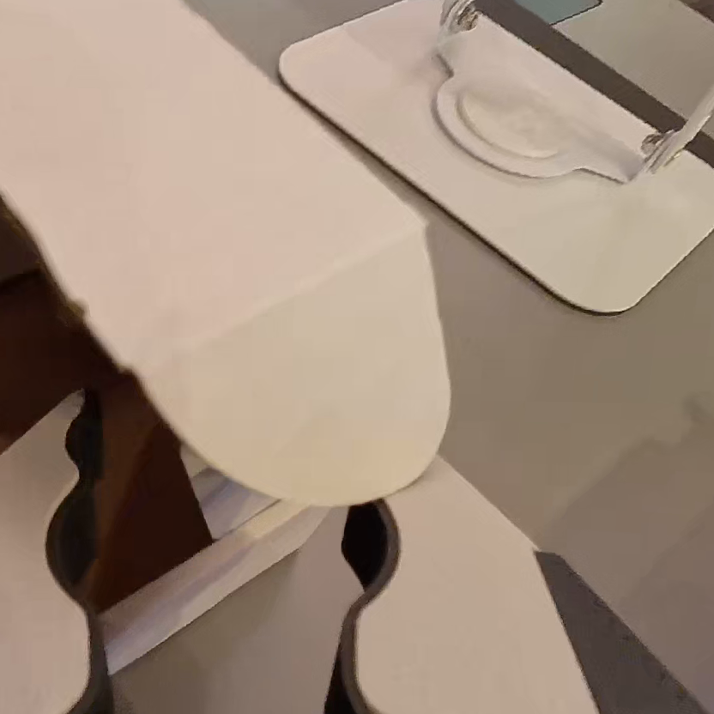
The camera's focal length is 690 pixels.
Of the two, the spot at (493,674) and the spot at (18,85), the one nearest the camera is the spot at (493,674).
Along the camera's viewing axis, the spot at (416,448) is 4.0 inches out.
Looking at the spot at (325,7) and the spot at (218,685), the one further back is the spot at (325,7).
